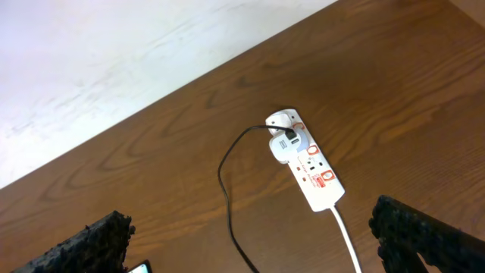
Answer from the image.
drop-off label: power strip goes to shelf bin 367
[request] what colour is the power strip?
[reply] white
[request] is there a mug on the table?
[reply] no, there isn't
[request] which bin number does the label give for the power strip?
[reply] the label says it goes in bin 367.
[request] Lateral offset direction of the socket at (314, 178) relative to the TCP: left or right?
[reply] right
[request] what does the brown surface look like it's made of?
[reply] it looks like it's made of wood.
[request] Distance the end effector must still advance to draw level with the socket at (314, 178) (cm)? Digits only.
[reply] 29.8
